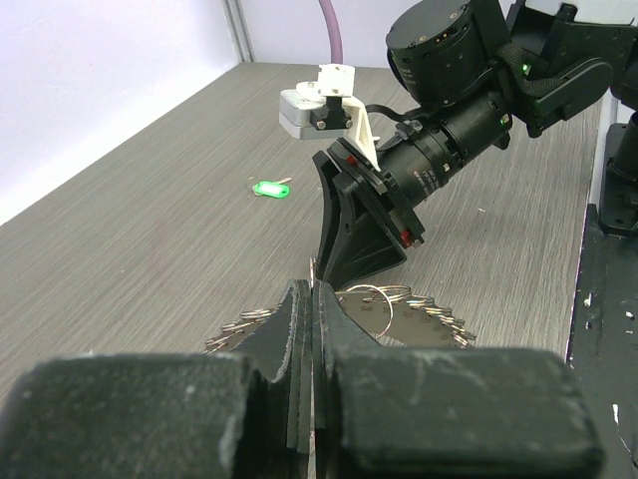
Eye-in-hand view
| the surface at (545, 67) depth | 10.6 in |
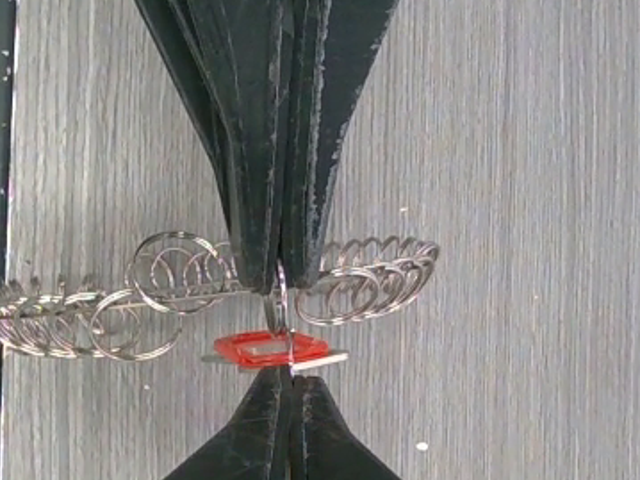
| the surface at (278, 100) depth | 4.9 in |
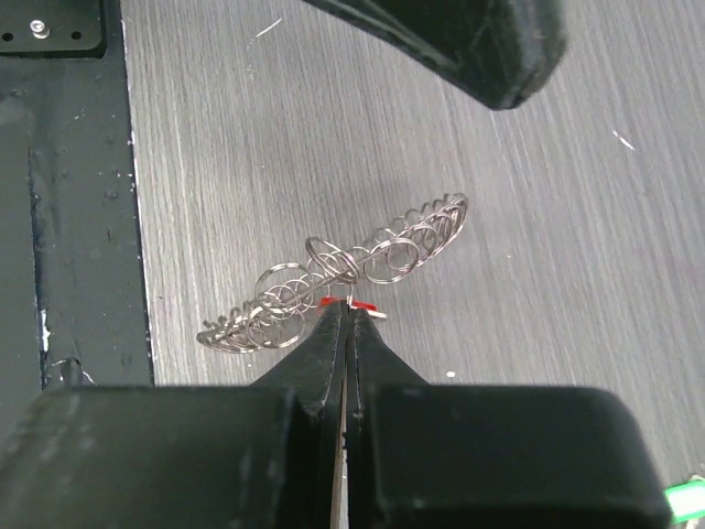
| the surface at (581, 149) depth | 13.3 in |
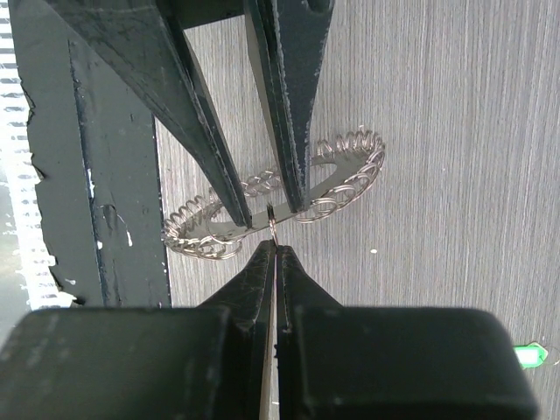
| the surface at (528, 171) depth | 12.1 in |
